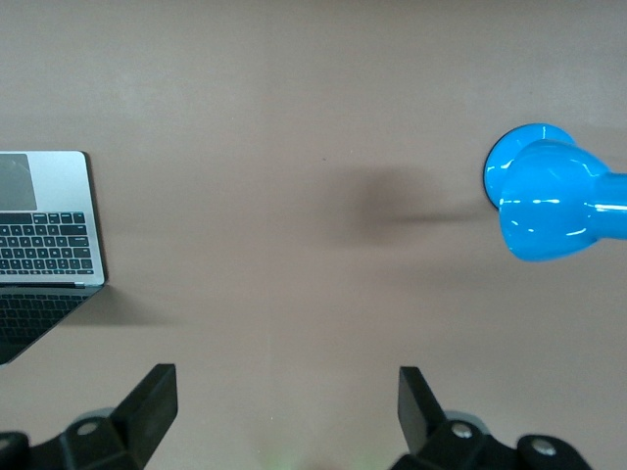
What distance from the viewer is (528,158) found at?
33.9 cm

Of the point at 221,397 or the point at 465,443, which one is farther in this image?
the point at 221,397

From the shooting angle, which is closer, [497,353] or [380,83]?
[380,83]

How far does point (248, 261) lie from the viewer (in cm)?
60.5

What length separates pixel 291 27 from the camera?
522 millimetres

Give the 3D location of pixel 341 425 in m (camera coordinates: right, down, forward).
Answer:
(0.046, 0.343, 0.684)

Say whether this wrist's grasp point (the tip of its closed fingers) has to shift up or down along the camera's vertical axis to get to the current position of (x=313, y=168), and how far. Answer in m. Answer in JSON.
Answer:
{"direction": "up", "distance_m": 0.161}

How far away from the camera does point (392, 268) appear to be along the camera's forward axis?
610 millimetres

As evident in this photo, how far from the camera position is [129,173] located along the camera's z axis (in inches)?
22.42

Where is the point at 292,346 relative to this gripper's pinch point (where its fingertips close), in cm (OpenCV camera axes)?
(-2.9, 12.6, 47.9)

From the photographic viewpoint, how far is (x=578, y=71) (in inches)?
21.13

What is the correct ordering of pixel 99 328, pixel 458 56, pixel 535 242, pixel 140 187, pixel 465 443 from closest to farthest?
1. pixel 465 443
2. pixel 535 242
3. pixel 458 56
4. pixel 140 187
5. pixel 99 328

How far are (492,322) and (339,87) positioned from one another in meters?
0.454

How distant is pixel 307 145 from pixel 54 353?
558mm

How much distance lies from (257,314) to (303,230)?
0.163m

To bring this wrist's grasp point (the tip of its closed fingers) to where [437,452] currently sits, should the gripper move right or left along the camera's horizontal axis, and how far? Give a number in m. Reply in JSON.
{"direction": "right", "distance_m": 0.041}

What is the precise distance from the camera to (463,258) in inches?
23.86

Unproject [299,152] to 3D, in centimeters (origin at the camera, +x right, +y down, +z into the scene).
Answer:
(-2.5, -12.5, 56.3)

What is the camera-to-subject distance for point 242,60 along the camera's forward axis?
53.2 centimetres

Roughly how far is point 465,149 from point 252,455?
652 mm

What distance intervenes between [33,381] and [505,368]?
0.824m

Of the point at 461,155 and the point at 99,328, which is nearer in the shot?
the point at 461,155

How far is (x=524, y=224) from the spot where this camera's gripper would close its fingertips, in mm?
276

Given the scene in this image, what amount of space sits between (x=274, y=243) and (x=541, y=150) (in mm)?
383

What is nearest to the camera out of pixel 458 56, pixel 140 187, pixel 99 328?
pixel 458 56

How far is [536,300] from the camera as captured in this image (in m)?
0.625

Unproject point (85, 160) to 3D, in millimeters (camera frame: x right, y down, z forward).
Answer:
(-341, -113, 556)
